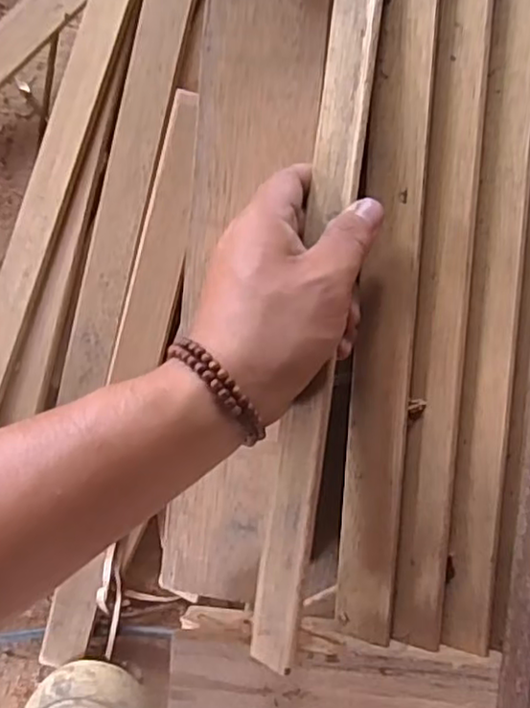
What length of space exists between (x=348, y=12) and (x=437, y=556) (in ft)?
0.919

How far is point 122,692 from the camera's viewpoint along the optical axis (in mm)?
432

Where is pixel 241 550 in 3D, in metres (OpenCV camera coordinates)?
(-0.013, 0.114, 0.376)

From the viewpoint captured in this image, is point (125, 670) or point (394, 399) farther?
point (125, 670)

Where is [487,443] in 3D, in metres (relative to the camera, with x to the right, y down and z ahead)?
(0.114, 0.046, 0.322)

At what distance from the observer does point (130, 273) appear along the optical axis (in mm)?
416

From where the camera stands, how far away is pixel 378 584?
13.12 inches

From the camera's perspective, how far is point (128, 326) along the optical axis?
42.0 centimetres

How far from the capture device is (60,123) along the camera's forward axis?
0.417 metres

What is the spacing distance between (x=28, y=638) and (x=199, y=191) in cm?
34.1

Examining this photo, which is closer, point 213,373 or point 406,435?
point 213,373

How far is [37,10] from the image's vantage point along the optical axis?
0.425 metres

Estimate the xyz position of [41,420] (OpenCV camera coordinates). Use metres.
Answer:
(-0.089, 0.027, 0.262)

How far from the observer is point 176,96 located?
0.397 metres

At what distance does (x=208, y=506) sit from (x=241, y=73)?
0.807 feet

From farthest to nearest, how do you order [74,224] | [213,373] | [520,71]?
[74,224], [520,71], [213,373]

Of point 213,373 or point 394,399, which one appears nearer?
point 213,373

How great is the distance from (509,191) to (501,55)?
6.8cm

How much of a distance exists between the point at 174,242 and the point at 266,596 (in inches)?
8.55

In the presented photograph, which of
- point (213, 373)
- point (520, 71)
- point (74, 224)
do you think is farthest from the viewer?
point (74, 224)

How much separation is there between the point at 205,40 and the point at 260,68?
1.42 inches

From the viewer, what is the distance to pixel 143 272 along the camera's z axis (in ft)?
1.360

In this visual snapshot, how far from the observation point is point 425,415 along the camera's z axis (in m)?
0.328
